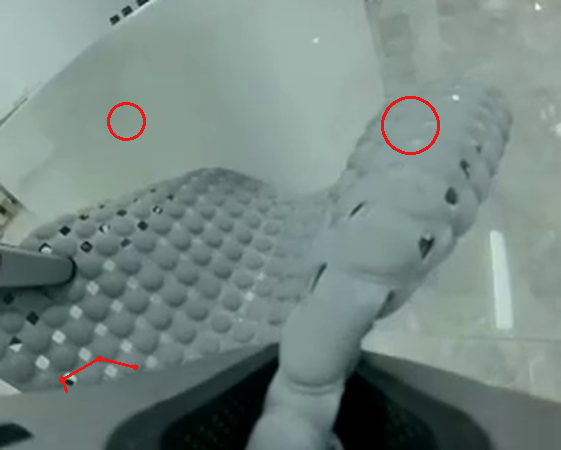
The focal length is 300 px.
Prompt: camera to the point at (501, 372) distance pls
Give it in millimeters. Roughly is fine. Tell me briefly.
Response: It's roughly 383mm from the lens.

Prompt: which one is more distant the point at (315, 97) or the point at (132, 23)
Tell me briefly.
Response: The point at (315, 97) is the more distant one.

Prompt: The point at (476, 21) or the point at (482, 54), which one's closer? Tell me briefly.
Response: The nearer one is the point at (482, 54).

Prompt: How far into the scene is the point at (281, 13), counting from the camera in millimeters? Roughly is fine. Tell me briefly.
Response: That's 346mm.

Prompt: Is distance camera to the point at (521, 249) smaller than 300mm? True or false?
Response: False.

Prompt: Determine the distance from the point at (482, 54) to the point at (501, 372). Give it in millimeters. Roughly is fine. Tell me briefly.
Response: The distance is about 1197mm.

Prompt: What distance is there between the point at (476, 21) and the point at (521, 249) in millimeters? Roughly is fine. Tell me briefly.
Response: They're about 1423mm apart.

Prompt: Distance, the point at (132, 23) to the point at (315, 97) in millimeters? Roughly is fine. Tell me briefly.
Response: Around 292mm, point to point.

